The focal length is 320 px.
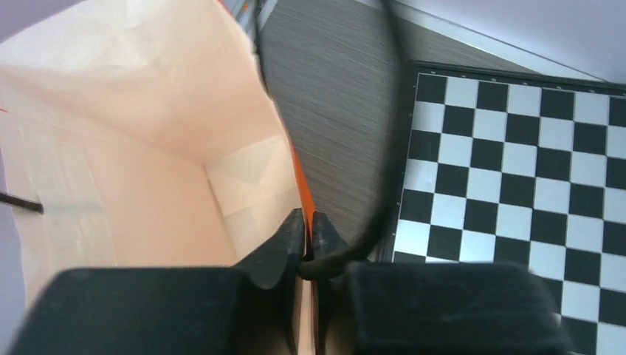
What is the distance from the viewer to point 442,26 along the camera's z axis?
16.31 inches

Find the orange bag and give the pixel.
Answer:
(148, 170)

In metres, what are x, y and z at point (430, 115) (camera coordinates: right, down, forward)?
(0.139, -0.076, 0.378)

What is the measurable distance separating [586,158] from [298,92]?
344mm

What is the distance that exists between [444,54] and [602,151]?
210 mm

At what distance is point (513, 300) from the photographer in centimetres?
3.2

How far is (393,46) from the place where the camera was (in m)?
0.415

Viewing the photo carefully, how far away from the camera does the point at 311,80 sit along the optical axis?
0.419 meters

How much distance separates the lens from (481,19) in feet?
1.301

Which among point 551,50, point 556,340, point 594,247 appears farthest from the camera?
point 551,50

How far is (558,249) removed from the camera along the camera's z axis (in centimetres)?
34.1

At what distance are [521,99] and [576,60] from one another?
9.2 centimetres

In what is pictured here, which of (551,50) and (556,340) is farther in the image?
(551,50)

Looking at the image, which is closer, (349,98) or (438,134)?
(438,134)

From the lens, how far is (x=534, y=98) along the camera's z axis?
14.52 inches

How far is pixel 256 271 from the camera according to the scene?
0.260ft

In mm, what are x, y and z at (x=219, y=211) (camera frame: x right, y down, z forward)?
(-114, 39, 389)

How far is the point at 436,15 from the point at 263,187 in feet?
1.046
